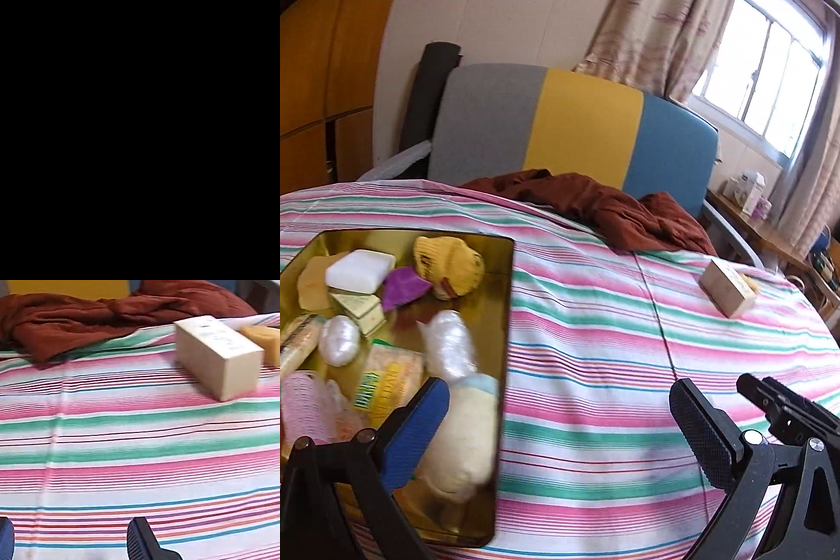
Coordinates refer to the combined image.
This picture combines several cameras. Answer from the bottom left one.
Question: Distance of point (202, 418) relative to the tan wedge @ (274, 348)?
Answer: 5.7 in

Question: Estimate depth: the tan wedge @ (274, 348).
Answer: 12.9 in

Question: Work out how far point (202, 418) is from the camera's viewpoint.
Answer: 10.9 in

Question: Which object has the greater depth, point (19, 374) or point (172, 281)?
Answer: point (172, 281)

